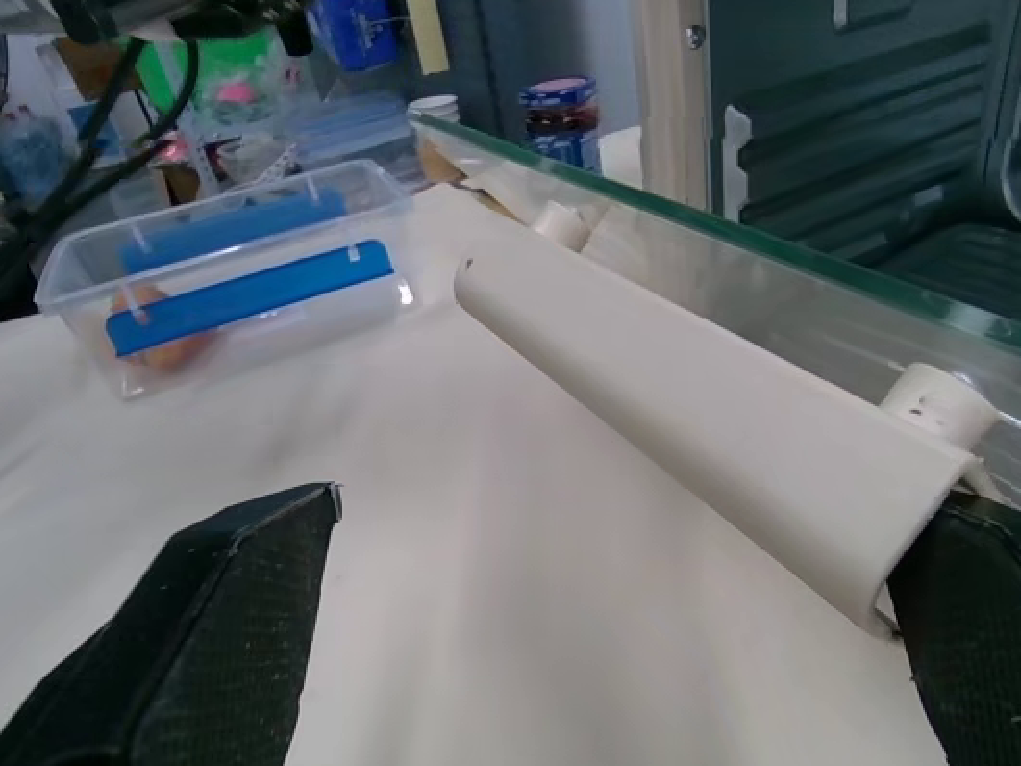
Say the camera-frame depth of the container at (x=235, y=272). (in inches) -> 15.6 inches or so.
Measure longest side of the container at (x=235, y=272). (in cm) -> Maybe 18.0 centimetres.
